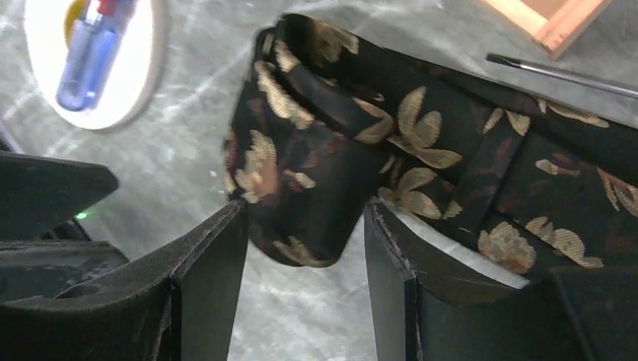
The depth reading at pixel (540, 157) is 15.4 cm.
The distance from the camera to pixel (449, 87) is 16.9 cm.
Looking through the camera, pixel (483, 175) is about 16.0 cm away.
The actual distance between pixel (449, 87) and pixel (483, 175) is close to 3.7 cm.
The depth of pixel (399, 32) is 18.5 cm.
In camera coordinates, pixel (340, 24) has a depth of 19.7 cm.
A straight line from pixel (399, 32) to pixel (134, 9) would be 15.3 cm long.
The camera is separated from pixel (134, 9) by 24.2 cm.
